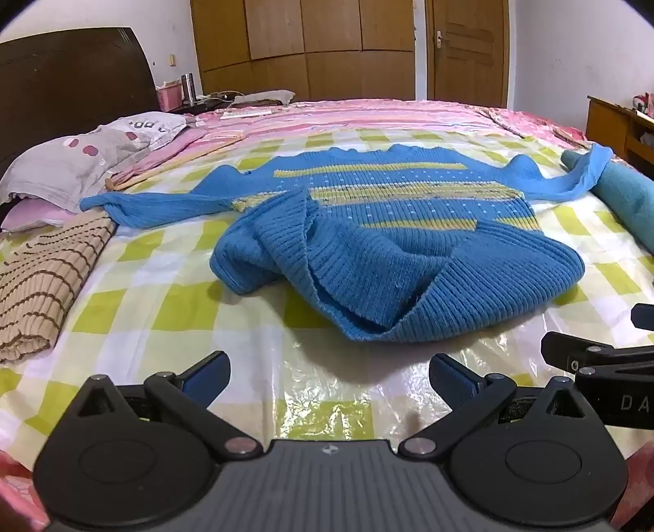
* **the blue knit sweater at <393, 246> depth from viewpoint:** 20.1 centimetres.
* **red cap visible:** No.
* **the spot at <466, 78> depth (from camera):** 226.7 centimetres.
